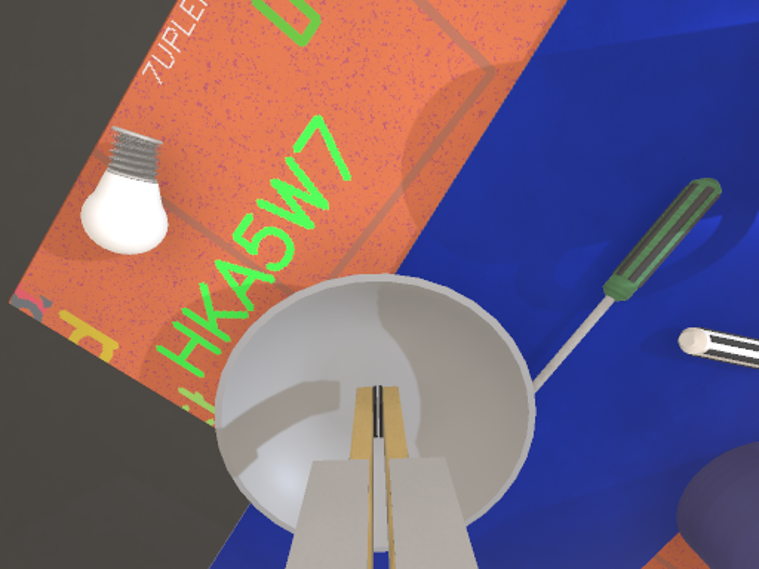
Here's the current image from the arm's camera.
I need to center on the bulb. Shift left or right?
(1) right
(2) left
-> 2
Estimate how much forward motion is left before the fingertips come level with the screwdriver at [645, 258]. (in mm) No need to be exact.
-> 8 millimeters.
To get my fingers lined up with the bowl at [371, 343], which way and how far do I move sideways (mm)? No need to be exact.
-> Left: 3 millimeters.
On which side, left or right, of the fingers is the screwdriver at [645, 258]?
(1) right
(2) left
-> 1
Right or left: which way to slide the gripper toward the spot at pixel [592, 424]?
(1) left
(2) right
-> 2
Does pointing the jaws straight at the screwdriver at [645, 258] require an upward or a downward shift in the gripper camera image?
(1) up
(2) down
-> 1
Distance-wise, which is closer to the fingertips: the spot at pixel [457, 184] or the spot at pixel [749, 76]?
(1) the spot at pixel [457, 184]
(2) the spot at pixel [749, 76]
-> 1
